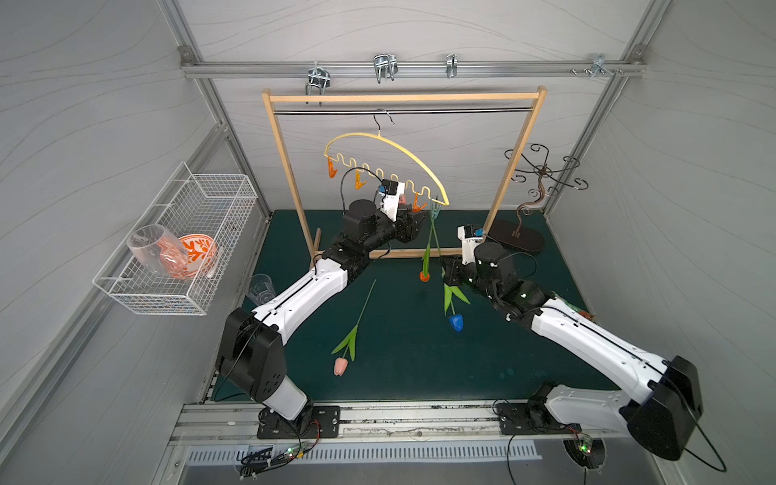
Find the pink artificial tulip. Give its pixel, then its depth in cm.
(341, 365), 81.9 cm
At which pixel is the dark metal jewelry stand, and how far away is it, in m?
(516, 233), 1.138 m
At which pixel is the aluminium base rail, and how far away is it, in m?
(357, 420), 0.767 m
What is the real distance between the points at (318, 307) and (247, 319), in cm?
12.5
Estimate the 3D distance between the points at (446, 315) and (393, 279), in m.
0.326
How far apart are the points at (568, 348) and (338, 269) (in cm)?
43.2
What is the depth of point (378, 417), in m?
0.762
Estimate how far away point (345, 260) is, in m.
0.598
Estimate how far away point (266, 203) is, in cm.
123.4
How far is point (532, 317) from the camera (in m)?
0.528
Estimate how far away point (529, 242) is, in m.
1.122
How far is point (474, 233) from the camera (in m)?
0.674
